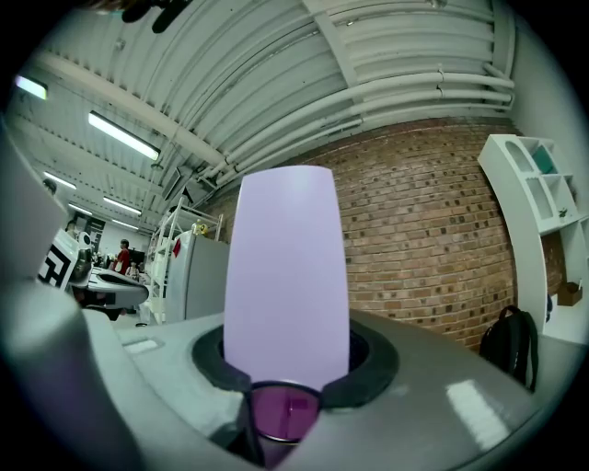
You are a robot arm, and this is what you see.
Q: Judging from the image, how far is the sheet @ [284, 277] from the brick wall @ [423, 231] in m? A rough figure will do. Format: JSON
A: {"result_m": 1.1}
Q: the depth at pixel [186, 163] in m? A rough figure will do. Format: JSON
A: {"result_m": 1.9}
Q: pixel [243, 125] or the sheet @ [284, 277] nearer to camera
Format: JSON
A: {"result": "sheet @ [284, 277]"}
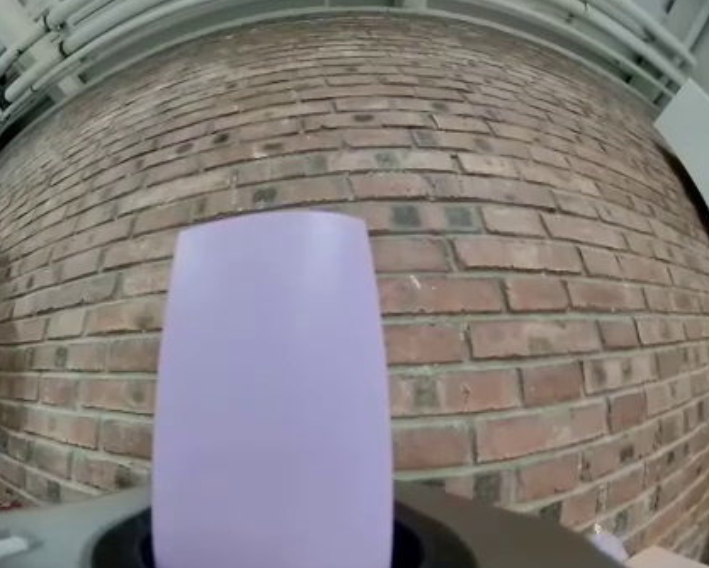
Q: Judging from the image, how far is the folder @ [274, 402] from pixel [499, 201] in m? A rough figure will do. Format: JSON
A: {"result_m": 0.5}
Q: the depth at pixel [143, 152] in m? A rough figure will do. Format: JSON
A: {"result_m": 0.4}
Q: the folder @ [274, 402] or pixel [133, 186] nearer to camera
Format: JSON
A: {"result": "folder @ [274, 402]"}
